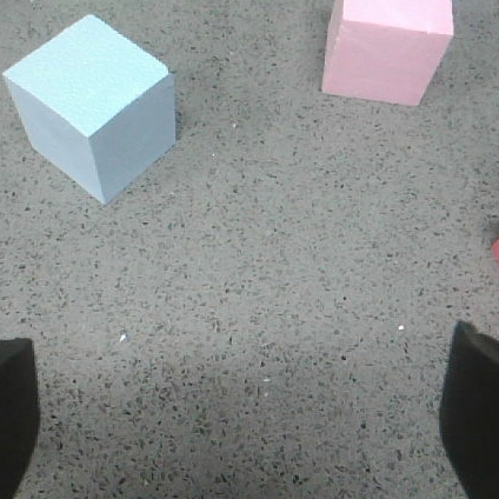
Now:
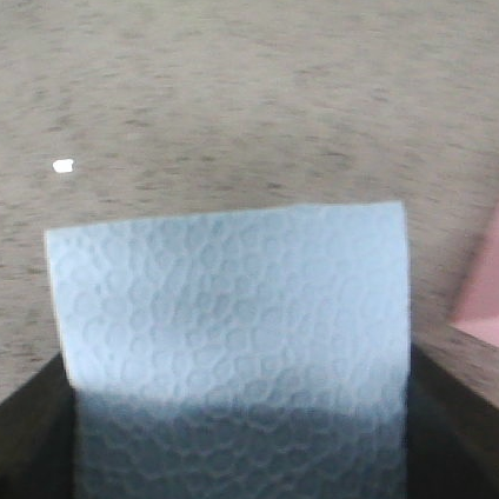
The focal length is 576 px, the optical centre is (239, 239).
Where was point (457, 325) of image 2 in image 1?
[322, 87]
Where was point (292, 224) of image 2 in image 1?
out of view
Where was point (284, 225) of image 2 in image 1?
out of view
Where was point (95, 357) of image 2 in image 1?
out of view
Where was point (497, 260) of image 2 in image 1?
[329, 40]
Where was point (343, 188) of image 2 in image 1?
[235, 42]
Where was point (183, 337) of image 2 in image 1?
out of view
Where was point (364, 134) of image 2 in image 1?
[239, 15]
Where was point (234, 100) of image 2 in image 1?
[157, 12]
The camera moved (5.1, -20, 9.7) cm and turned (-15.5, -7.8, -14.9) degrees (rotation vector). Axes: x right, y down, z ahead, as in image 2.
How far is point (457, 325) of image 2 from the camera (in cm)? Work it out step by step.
Match in image 1: (322, 87)
Lens distortion: small
Without the rotation = (322, 87) rotated by (15.5, 7.8, 14.9) degrees = (483, -62)
Parallax in y = -62 - 325 = -387 px
Pixels from centre = -62 - 239 = -301 px
Depth = (focal length × move down - pixels from centre × move ahead) / parallax = (576 × (-20) - (-301) × 9.7) / (-387) = (-11520 - (-2919.7)) / (-387) = -8600.3 / (-387) = 22.2 cm
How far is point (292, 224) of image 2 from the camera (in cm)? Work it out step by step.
Match in image 1: out of view, so can't triangulate
Depth by eye ≈ 9.2 cm
